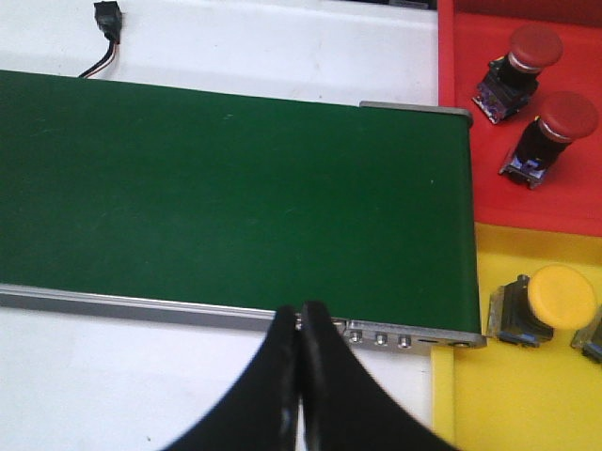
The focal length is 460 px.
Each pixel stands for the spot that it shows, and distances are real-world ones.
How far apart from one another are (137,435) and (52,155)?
190 millimetres

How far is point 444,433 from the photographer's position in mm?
283

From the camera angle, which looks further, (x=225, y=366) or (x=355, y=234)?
(x=225, y=366)

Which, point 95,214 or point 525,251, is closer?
point 95,214

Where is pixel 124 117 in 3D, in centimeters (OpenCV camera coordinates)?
(-11.8, -6.6, 31.8)

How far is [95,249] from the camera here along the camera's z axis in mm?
283

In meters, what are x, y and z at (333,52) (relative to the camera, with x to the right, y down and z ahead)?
(0.033, -0.152, 0.434)

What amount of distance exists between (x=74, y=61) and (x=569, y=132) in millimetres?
405

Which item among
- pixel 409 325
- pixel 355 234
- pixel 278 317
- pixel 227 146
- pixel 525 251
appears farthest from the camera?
pixel 525 251

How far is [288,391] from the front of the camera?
78 mm

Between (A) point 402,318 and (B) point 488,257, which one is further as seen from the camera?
(B) point 488,257

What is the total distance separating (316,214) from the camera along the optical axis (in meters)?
0.29

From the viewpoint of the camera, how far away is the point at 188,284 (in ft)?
0.90

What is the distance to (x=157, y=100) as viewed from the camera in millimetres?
324

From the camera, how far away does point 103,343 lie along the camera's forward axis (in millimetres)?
326

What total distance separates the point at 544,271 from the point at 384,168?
114 millimetres

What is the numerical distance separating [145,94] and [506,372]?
0.32 metres

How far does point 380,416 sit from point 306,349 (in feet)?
0.08

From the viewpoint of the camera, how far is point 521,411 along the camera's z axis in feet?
1.02

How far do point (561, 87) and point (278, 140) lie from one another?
286 mm

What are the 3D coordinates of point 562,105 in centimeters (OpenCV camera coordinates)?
(18.3, -7.6, 32.4)

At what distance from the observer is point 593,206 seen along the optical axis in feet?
1.24

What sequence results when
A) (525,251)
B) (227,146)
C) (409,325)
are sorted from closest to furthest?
(409,325) < (227,146) < (525,251)
